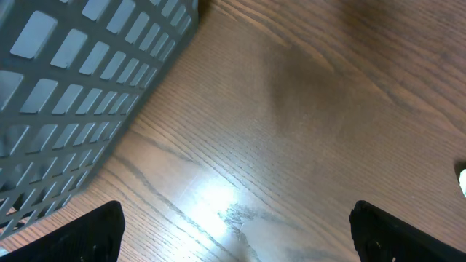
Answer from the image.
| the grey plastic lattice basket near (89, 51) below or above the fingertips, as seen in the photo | Above. |
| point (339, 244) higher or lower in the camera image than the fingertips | Lower. |
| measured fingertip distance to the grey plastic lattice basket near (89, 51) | 14.8 centimetres. |
